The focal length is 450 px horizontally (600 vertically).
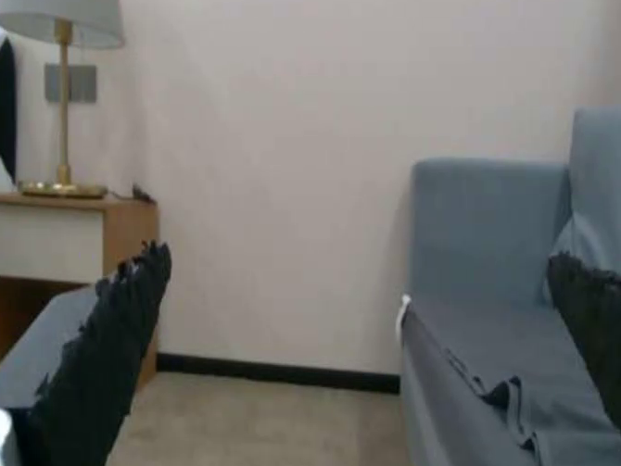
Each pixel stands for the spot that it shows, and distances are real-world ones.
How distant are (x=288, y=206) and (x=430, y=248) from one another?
0.476 m

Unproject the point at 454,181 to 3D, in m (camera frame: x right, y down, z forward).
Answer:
(0.421, -0.113, 1.313)

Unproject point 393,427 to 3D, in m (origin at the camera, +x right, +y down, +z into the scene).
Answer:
(0.244, 0.429, 1.297)

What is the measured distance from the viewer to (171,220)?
154.6cm

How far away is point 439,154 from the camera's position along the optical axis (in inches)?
57.16

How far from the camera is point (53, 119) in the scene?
1563mm

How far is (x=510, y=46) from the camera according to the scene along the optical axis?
4.630 ft

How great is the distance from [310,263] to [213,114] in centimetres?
49.2

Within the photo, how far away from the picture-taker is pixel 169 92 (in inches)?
60.36

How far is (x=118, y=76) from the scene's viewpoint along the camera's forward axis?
1547 mm

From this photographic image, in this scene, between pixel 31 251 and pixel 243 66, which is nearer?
pixel 31 251

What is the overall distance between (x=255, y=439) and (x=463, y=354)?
691 millimetres

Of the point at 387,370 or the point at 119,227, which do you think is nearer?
the point at 119,227

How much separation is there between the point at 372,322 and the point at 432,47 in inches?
27.21

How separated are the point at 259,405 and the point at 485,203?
80.2 cm

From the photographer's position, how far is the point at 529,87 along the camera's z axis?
4.632ft

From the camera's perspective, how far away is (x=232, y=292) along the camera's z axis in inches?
60.31

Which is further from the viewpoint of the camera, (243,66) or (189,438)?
(243,66)

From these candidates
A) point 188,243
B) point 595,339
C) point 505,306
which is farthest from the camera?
point 188,243

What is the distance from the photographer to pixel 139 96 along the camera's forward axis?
154.4 cm

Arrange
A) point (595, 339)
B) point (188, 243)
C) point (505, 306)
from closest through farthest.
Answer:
point (595, 339), point (505, 306), point (188, 243)

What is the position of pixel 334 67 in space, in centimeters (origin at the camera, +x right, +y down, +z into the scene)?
(7.7, -40.0, 147.4)

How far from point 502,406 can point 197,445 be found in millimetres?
845
